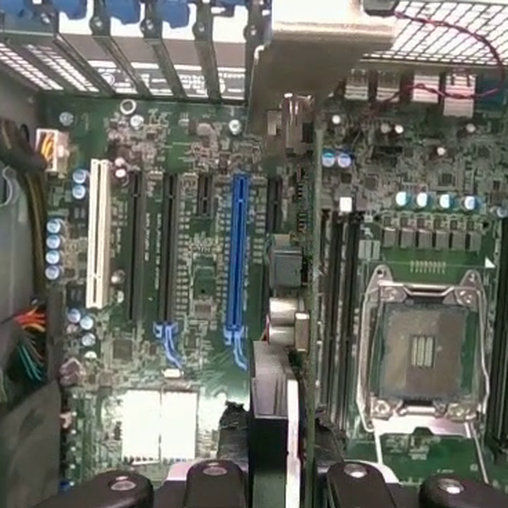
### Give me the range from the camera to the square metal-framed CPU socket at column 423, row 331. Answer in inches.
13.0in

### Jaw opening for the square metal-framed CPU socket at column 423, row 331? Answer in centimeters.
7.7cm

